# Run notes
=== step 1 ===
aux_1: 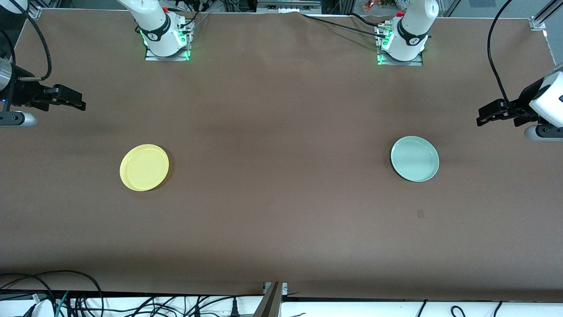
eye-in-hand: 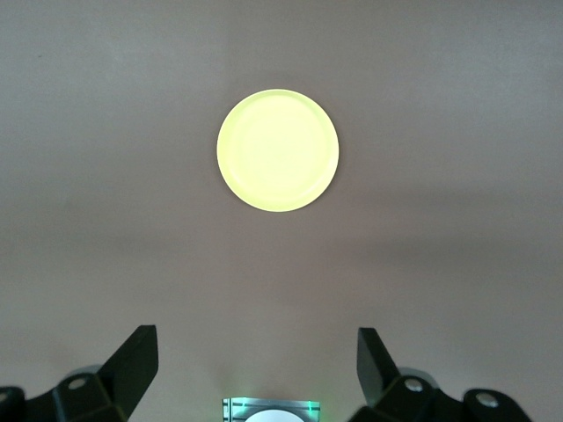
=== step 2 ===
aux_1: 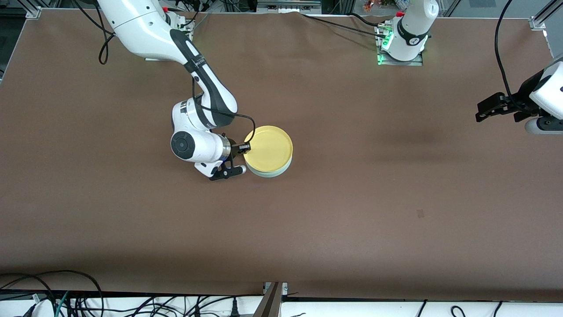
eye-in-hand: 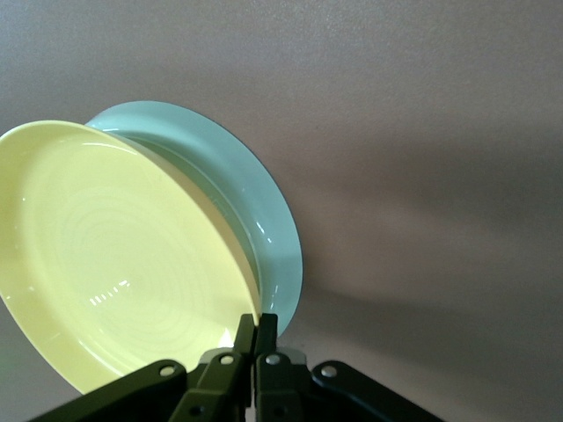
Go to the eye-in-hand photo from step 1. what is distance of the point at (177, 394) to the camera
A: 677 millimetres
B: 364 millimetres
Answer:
A
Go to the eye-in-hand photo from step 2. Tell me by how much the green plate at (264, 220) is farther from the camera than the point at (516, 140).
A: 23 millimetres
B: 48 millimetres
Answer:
B
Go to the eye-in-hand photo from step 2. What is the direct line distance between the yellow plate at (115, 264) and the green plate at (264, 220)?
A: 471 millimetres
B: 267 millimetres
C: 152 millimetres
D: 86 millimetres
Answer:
D
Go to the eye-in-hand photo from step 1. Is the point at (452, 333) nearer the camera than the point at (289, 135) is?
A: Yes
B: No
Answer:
B
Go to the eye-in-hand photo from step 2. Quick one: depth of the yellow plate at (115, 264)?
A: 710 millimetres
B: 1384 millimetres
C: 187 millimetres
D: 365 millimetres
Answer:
C
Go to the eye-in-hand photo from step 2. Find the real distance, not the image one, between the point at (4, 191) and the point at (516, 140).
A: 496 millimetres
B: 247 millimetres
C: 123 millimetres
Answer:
B
